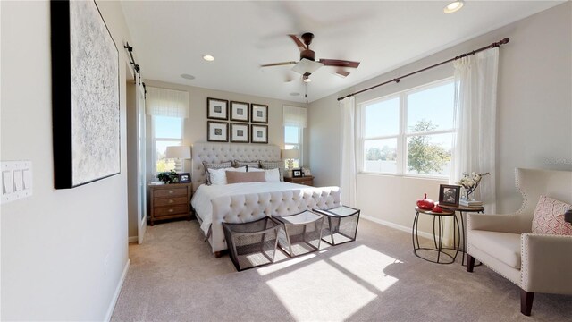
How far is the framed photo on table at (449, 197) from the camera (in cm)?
263.7
